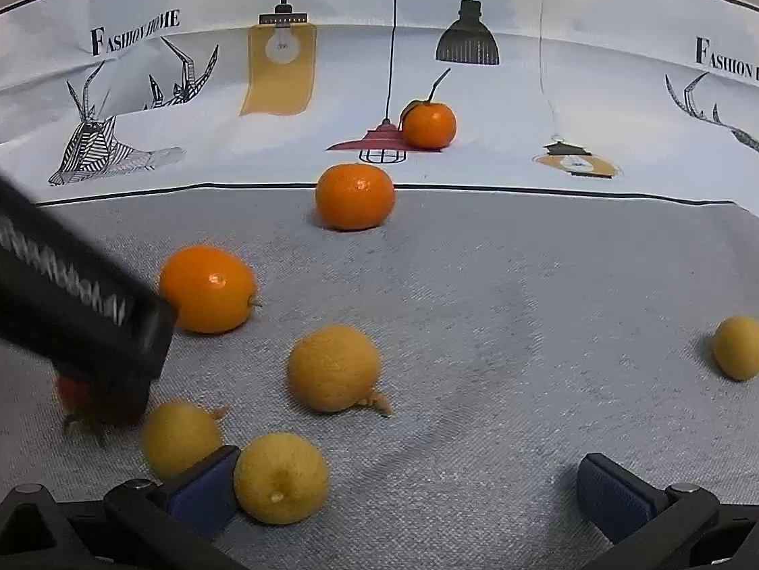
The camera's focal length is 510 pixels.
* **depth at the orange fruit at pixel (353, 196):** 24 cm
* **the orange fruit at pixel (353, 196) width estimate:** 4 cm
